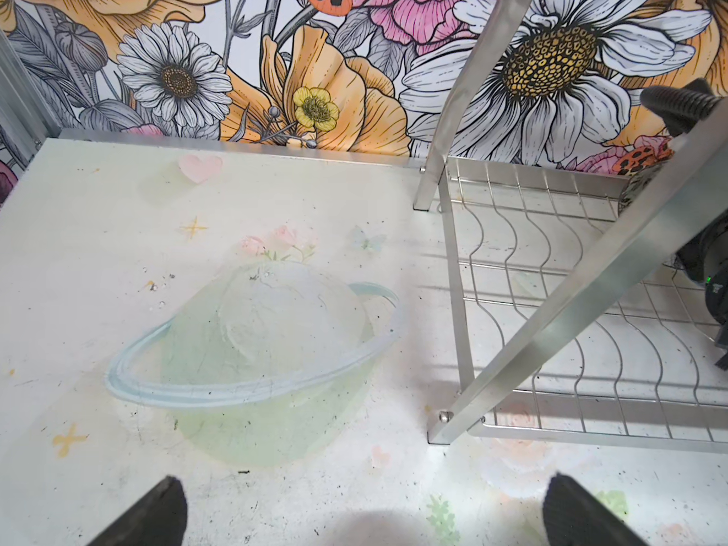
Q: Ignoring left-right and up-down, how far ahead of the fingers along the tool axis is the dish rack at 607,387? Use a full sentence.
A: In the pointing direction, the distance still to close between the jaws and the dish rack at 607,387 is 0.229 metres.
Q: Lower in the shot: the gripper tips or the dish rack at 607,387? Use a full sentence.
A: In the shot, the gripper tips appear lower than the dish rack at 607,387.
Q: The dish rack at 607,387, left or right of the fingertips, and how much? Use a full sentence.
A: Lining my fingers up with the dish rack at 607,387 takes a sideways move of 0.247 metres right.
